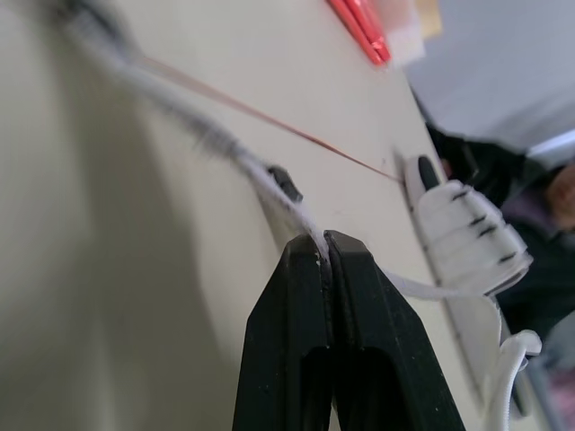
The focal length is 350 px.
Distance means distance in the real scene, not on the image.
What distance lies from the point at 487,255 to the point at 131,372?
0.325 metres

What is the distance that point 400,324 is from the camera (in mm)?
64

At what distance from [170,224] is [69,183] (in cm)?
2.6

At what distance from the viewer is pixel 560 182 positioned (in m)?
0.911

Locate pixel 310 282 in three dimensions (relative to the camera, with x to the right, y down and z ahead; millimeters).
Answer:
(5, 13, 69)

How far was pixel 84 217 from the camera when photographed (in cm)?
8.3

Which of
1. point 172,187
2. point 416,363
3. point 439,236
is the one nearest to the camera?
point 416,363

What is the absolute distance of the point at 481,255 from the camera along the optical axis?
0.322 metres

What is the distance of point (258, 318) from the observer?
65 mm

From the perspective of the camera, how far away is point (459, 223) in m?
0.335

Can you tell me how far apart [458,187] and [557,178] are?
788 mm

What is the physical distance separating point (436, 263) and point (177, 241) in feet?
0.960

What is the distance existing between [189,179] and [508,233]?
320 millimetres

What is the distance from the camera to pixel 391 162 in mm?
386

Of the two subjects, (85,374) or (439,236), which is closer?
(85,374)

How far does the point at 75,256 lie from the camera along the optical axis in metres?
0.079

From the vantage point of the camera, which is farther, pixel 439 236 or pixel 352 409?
pixel 439 236

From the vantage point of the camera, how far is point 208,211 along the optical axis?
110mm

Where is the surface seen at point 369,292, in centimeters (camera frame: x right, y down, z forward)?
(1.6, 1.4, 6.7)

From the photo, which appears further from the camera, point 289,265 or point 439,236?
point 439,236

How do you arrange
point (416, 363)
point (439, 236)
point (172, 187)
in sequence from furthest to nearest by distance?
point (439, 236)
point (172, 187)
point (416, 363)

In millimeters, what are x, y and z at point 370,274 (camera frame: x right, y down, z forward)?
(17, 11, 71)
